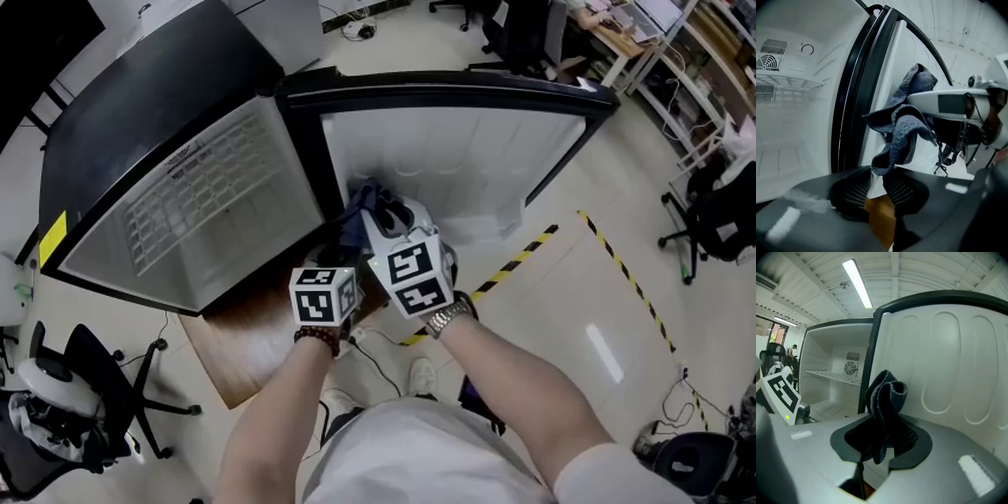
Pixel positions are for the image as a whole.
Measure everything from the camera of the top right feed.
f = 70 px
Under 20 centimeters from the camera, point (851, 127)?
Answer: yes
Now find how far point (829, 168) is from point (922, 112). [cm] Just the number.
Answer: 21.8
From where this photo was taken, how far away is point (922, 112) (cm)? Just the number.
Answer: 8.8
